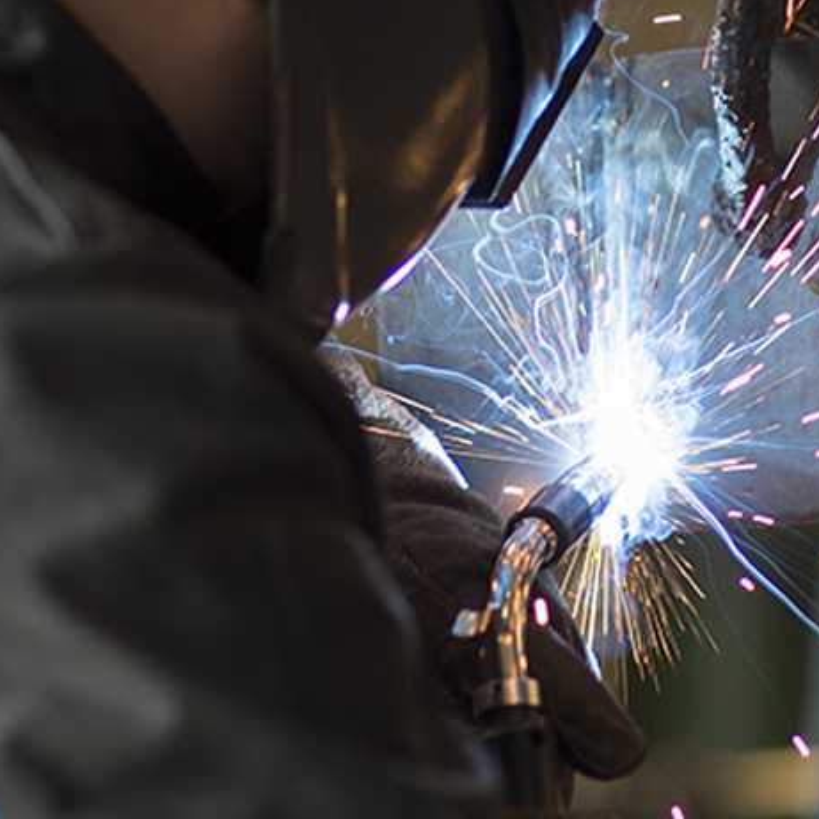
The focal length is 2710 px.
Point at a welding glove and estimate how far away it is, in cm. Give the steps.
Location: (461, 578)
Opposite edges: (322, 350), (617, 777)
Span in the image = sqrt((617 - 322)**2 + (777 - 350)**2) = 519 px
Physical span ~ 23.1 cm
Depth = focal length * physical span / span in the image = 2710 * 23.1 / 519 = 120.6 cm
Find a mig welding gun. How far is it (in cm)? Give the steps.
Location: (512, 622)
Opposite edges: (505, 796), (569, 469)
Span in the image = sqrt((569 - 505)**2 + (796 - 469)**2) = 333 px
Physical span ~ 13.9 cm
Depth = focal length * physical span / span in the image = 2710 * 13.9 / 333 = 113.1 cm
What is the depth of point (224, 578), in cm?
78.3
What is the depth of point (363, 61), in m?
1.01
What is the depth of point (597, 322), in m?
1.44
